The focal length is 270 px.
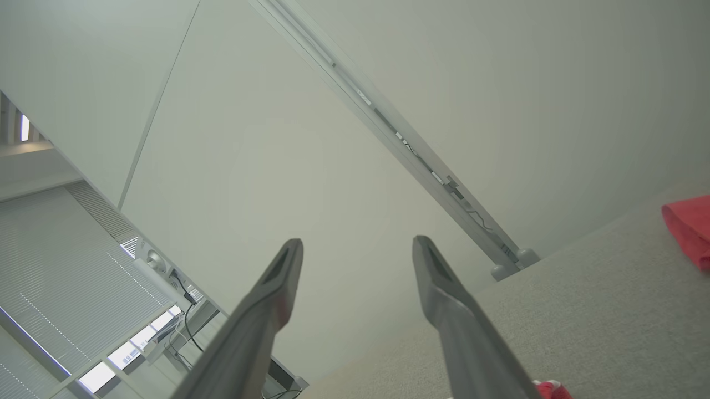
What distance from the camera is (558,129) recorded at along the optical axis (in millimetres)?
434

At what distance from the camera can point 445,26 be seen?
443 millimetres

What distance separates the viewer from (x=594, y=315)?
26.3cm

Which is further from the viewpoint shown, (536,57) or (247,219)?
(247,219)

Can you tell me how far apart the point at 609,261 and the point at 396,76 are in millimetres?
418

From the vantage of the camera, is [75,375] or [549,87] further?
[75,375]

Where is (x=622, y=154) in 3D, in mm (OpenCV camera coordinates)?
(422, -68, 411)

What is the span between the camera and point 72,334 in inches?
54.86

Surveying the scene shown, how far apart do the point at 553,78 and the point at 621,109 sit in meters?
0.109

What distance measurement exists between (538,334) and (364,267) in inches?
16.83

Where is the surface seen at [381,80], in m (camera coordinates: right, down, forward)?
(0.053, -0.221, 0.510)

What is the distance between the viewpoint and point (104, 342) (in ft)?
4.756

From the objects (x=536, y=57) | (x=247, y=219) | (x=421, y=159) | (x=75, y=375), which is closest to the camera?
(x=536, y=57)

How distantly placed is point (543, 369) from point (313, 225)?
513mm

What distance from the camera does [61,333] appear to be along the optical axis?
4.480 ft

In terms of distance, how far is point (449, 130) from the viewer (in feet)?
1.652

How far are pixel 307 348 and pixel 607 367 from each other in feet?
2.730

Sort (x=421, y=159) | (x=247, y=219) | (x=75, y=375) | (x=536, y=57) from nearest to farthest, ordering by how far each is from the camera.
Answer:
(x=536, y=57)
(x=421, y=159)
(x=247, y=219)
(x=75, y=375)

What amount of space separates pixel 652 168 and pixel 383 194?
445mm

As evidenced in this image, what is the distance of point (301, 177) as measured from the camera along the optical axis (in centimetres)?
62.0

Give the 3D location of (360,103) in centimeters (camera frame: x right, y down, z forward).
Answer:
(1.3, -18.1, 52.1)

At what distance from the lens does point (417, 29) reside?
46.0 cm

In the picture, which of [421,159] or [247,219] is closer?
[421,159]
